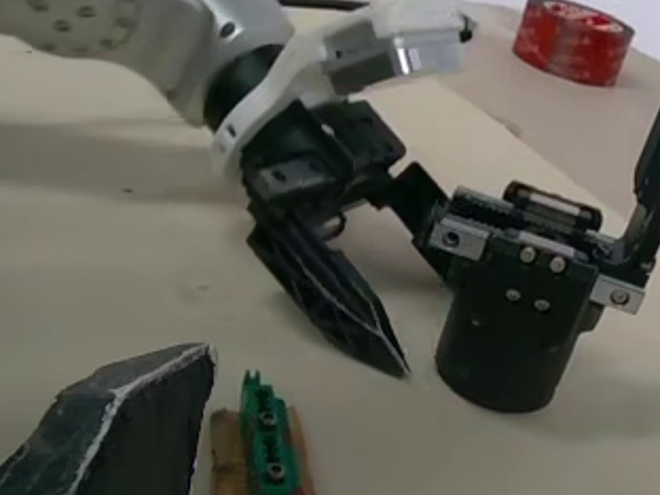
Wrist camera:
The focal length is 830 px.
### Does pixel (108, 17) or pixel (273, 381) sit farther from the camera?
Pixel (108, 17).

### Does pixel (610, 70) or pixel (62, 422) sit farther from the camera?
Pixel (610, 70).

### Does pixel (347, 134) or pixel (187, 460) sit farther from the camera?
Pixel (347, 134).

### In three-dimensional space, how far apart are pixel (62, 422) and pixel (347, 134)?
Approximately 25.2 cm.

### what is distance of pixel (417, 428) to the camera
Approximately 26.4 cm.

